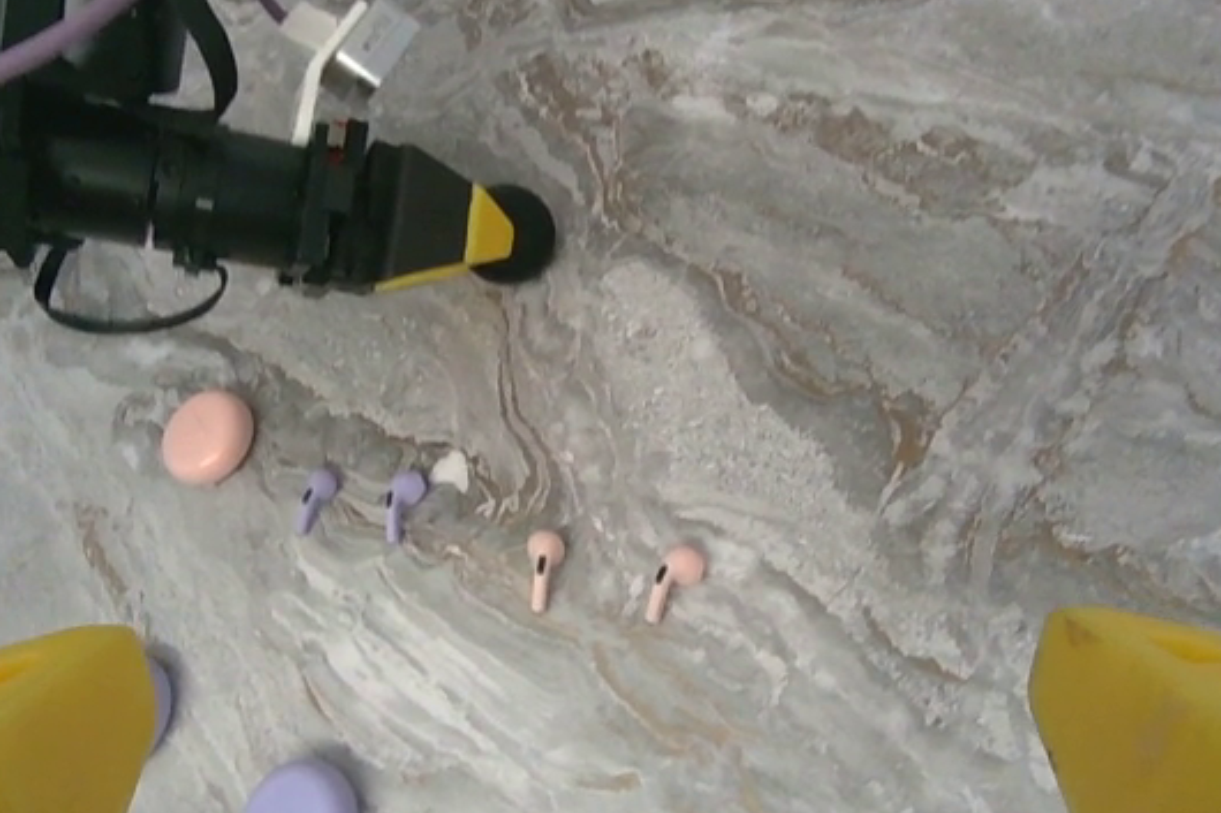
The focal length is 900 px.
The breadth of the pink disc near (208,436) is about 5.0 centimetres.
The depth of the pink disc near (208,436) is 44.9 centimetres.
